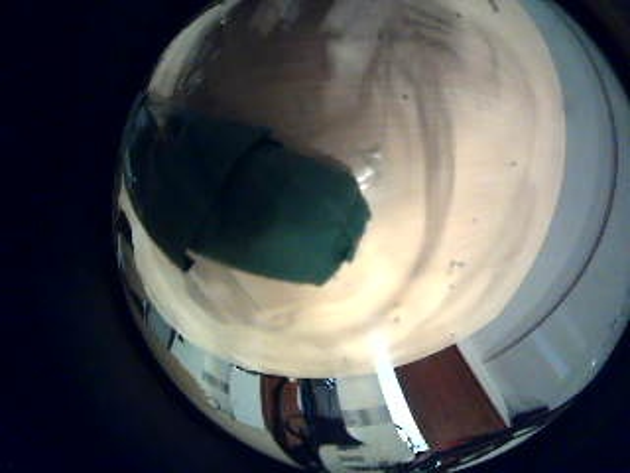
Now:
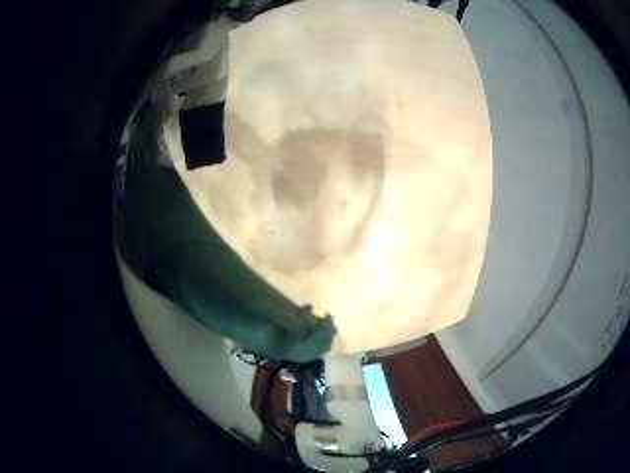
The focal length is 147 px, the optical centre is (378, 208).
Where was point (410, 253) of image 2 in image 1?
[488, 264]
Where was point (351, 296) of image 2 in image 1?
[376, 343]
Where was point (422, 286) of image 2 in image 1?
[480, 303]
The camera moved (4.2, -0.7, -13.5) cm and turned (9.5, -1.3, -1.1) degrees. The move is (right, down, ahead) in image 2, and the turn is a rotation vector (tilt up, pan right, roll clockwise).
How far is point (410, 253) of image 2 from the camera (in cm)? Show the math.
Same point in image 1: (488, 264)
Lens distortion: too large to triangulate
Depth by eye ≈ 22.2 cm
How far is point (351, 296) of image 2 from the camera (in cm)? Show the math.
Same point in image 1: (376, 343)
Lens distortion: too large to triangulate
Depth by eye ≈ 21.5 cm
